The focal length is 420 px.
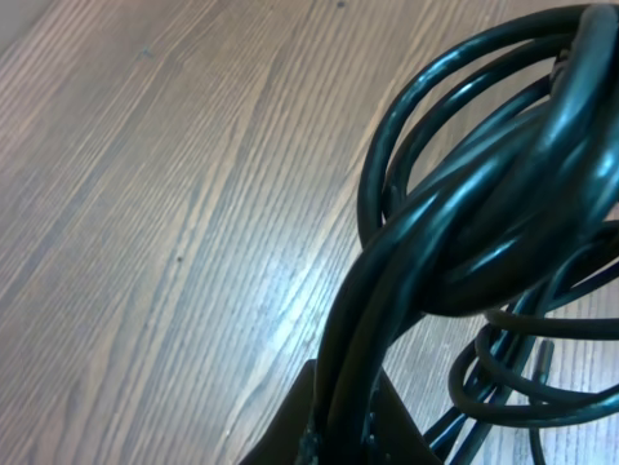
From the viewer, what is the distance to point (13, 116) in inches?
16.90

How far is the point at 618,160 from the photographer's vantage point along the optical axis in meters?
0.05

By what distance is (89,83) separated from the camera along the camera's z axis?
43.9cm

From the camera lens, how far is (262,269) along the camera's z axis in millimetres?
356

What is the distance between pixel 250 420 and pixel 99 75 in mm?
364

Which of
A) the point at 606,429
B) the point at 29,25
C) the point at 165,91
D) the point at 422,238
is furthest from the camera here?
the point at 29,25

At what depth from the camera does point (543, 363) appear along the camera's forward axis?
30.8 centimetres

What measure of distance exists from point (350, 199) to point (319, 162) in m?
0.05

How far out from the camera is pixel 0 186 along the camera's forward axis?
0.40 m

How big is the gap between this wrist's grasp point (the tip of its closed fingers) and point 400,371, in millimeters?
245

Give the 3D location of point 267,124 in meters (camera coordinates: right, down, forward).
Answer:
(-0.039, -0.104, 0.409)

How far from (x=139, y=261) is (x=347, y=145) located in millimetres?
209

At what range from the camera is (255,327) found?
1.113 feet

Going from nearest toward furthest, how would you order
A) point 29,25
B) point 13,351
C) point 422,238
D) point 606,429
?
point 422,238 → point 606,429 → point 13,351 → point 29,25

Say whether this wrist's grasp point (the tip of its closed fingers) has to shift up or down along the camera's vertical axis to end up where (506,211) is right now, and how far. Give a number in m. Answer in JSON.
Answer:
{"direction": "up", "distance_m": 0.037}

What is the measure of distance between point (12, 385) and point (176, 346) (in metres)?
0.12

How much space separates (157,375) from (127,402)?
0.092 ft

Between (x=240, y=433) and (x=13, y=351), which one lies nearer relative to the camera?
(x=240, y=433)

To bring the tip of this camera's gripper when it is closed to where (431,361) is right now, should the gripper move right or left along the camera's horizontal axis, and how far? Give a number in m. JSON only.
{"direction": "right", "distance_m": 0.087}

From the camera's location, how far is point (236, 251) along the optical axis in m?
0.36

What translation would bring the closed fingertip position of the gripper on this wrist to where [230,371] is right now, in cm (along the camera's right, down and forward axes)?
(-6.8, 7.2, 23.3)

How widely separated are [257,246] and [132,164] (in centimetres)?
14.4

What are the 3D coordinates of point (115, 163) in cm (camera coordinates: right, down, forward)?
(-17.7, -6.4, 40.3)

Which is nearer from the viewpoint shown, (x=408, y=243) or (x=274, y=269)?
(x=408, y=243)

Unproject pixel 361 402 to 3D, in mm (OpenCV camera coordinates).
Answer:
(9, 28, 69)

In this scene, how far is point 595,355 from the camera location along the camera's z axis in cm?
31.2
